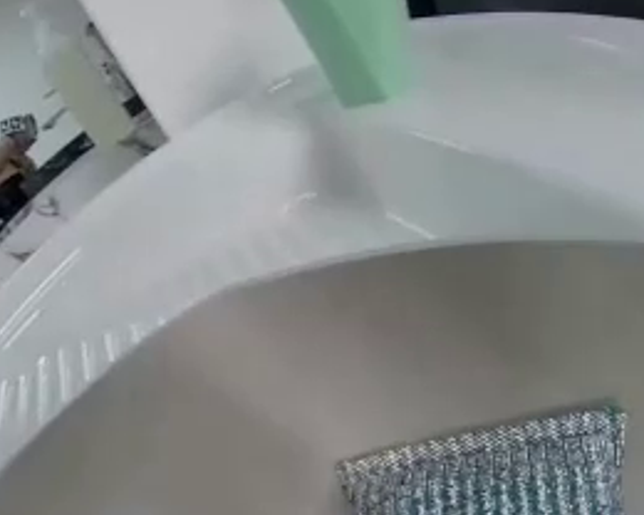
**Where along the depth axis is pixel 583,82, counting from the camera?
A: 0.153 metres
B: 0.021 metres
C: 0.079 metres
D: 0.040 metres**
A: 0.153 metres

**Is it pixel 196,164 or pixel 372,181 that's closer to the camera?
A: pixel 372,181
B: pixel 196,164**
A: pixel 372,181

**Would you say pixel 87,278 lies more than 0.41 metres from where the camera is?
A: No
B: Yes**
A: No

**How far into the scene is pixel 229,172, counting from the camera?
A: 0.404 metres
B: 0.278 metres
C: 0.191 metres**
B: 0.278 metres

